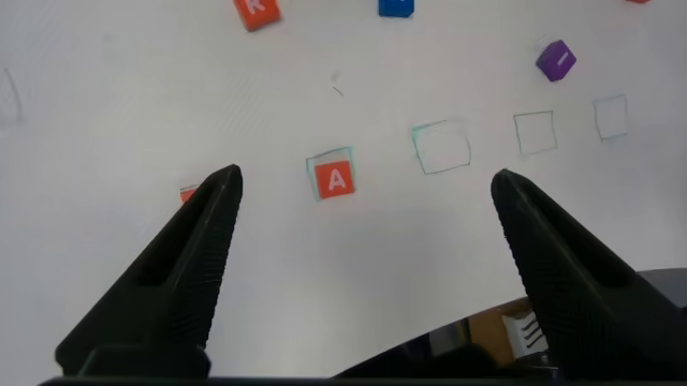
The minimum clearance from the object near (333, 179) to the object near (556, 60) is 0.238 meters.
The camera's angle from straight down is 16°.
